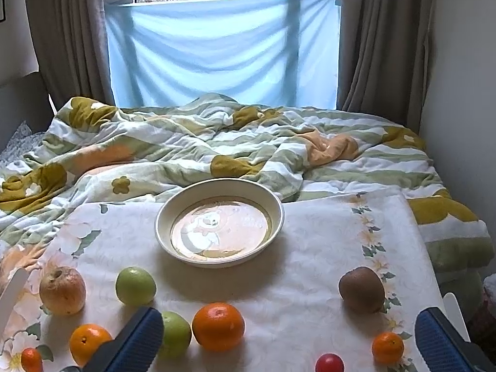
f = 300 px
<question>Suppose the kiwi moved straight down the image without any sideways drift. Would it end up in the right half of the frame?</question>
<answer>yes</answer>
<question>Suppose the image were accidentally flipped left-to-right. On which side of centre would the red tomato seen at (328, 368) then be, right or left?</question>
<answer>left</answer>
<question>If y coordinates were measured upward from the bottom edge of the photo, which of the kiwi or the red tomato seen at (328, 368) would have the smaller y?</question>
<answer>the red tomato</answer>
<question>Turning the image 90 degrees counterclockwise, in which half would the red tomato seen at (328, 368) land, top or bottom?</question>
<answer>top</answer>
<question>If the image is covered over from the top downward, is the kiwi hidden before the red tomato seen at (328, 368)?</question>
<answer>yes</answer>
